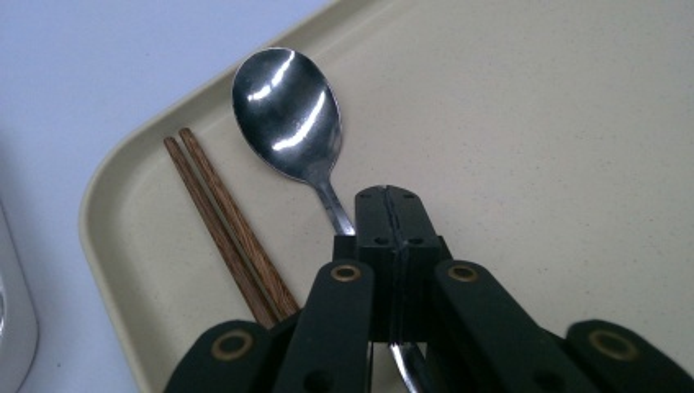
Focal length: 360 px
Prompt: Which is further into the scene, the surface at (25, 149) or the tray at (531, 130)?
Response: The surface at (25, 149).

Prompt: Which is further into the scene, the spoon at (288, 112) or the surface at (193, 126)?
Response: The surface at (193, 126).

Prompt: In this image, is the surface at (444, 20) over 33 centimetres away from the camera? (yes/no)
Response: No.

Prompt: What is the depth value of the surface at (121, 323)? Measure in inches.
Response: 4.0 inches.

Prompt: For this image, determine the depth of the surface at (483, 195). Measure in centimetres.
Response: 11.5 centimetres.

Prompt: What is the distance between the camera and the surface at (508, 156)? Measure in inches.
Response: 4.7 inches.

